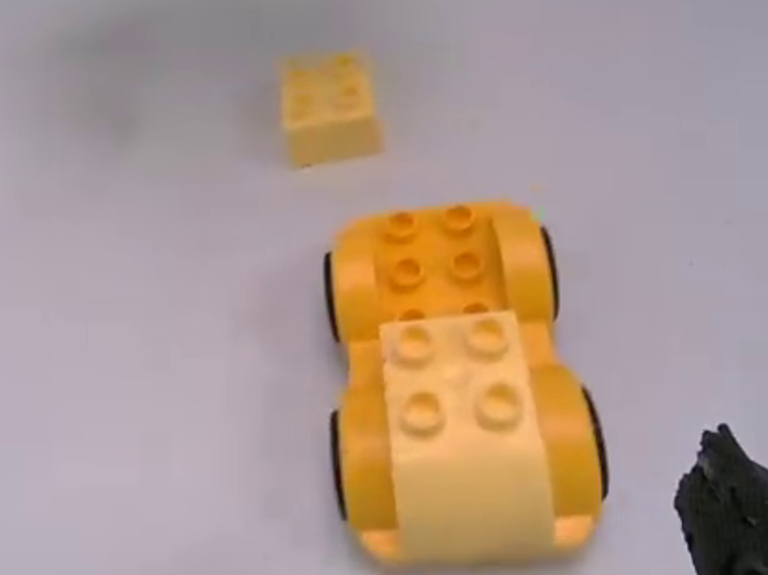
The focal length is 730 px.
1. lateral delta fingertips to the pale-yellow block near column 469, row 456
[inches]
right by 1.3
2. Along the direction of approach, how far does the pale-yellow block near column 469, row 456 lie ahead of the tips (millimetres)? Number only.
45
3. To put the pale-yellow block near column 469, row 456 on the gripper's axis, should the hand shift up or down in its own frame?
down
